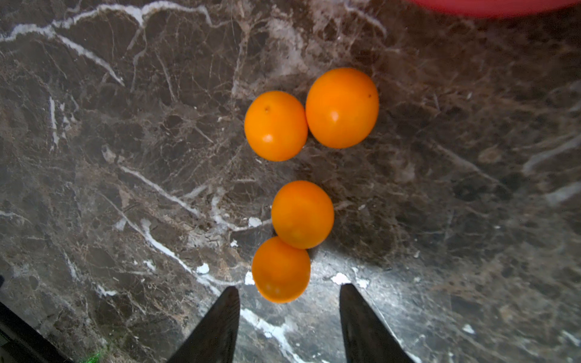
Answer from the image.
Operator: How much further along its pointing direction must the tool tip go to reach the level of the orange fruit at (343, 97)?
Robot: 2.8 centimetres
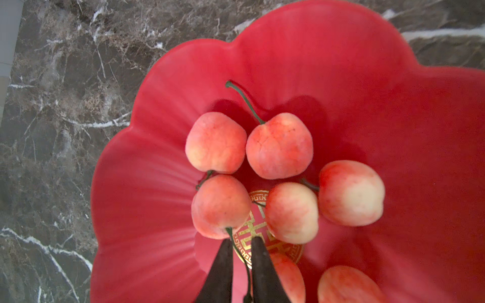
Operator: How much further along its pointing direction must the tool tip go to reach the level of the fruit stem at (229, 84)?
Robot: 5.5 centimetres
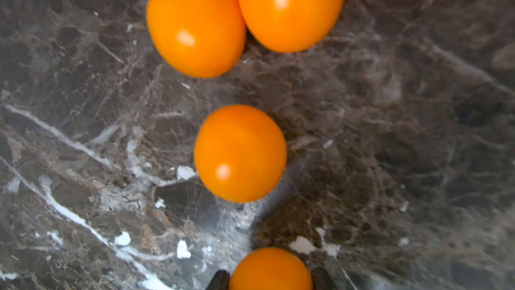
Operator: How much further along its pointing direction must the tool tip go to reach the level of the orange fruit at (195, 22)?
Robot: 1.5 centimetres
